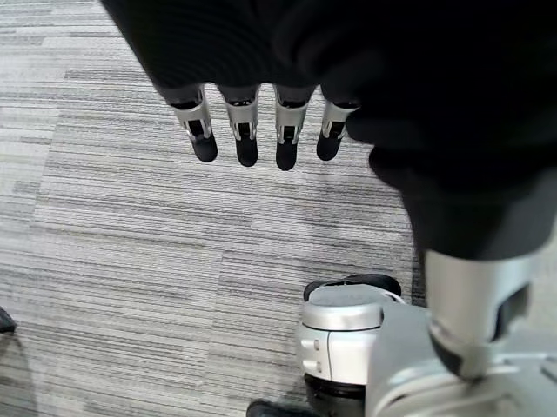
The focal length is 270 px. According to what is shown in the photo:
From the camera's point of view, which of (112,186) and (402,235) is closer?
(402,235)

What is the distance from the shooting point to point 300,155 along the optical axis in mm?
643

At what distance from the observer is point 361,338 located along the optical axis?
0.837ft

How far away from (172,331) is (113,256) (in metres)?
0.225

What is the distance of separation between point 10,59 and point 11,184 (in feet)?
1.292

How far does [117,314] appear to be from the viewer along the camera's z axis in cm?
61.1

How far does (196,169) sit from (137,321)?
36.9 cm

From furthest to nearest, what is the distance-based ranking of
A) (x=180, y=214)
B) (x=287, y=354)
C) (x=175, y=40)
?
(x=180, y=214), (x=287, y=354), (x=175, y=40)

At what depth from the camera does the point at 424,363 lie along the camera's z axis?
161 mm

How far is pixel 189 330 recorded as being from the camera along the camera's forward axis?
0.593m

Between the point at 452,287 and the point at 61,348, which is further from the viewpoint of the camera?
the point at 61,348

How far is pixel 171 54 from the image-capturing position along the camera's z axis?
0.066m

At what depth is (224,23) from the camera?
0.056m

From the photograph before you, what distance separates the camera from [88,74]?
730 mm

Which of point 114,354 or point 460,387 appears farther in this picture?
point 114,354

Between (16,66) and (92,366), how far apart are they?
851 mm

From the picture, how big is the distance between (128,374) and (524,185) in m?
0.736

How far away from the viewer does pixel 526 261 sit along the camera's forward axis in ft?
0.232

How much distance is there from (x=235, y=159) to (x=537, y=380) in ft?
2.055

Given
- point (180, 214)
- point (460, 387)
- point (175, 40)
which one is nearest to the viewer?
point (175, 40)

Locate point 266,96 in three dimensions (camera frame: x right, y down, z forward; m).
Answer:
(-0.043, -0.319, 0.678)

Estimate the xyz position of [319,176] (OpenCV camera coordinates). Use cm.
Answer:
(8.3, -11.1, 63.0)

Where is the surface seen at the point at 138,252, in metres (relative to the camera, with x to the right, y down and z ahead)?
(-0.337, 0.066, 0.631)
